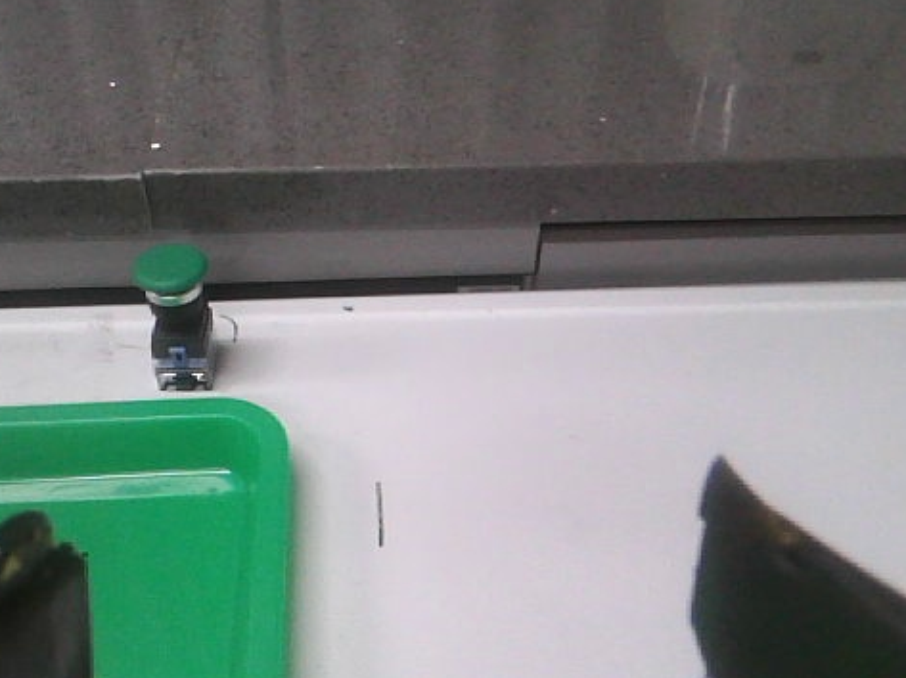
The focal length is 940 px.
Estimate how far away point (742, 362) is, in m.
0.53
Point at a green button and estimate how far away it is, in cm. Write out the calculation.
Location: (167, 269)
Opposite edges: (134, 274), (208, 265)
Size in pixels = sqrt((208 - 134)**2 + (274 - 265)**2) = 75 px
True size ~ 3.7 cm
Depth = focal length * true size / size in pixels = 940 * 3.7 / 75 = 46.4 cm
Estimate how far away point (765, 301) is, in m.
0.57
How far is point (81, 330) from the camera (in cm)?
55.7
